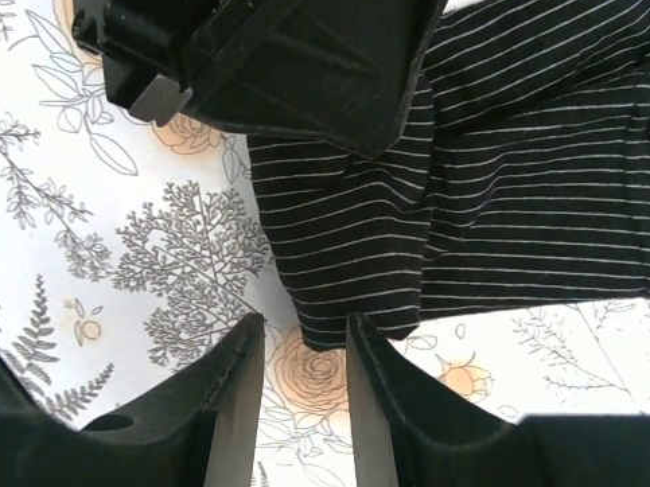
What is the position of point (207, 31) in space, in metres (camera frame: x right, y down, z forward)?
(-0.019, -0.034, 0.086)

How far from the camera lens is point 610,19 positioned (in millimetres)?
160

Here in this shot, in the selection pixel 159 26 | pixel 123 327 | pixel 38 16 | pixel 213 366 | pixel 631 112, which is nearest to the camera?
pixel 159 26

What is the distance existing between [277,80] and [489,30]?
0.270ft

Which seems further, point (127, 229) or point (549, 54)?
point (127, 229)

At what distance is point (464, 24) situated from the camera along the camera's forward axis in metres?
0.17

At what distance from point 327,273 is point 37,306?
118 mm

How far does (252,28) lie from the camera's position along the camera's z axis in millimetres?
88

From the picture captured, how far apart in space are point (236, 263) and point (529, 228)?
0.10 meters

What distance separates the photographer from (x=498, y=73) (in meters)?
0.16

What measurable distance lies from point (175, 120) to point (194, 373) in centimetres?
11.4

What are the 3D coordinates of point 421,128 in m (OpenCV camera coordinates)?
(0.029, -0.035, 0.162)

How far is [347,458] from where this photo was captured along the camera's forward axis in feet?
0.69

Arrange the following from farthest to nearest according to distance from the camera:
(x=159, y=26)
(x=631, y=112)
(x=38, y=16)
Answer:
(x=38, y=16) > (x=631, y=112) > (x=159, y=26)

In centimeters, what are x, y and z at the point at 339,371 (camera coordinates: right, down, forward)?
(0.6, 5.0, 20.4)

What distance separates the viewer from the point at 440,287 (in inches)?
7.17

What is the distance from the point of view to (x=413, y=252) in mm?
162

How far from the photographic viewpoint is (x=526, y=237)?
17.4cm

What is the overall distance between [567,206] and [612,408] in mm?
93

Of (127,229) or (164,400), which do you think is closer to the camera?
(164,400)

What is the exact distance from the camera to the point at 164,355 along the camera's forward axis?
20.2cm

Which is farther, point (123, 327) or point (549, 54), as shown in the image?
point (123, 327)

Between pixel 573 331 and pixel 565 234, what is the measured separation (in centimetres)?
4.9
